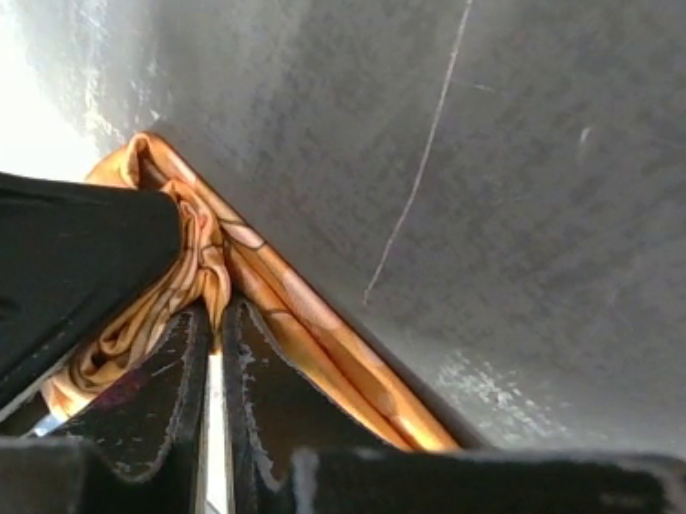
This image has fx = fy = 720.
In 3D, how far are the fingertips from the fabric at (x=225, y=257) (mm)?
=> 20 mm.
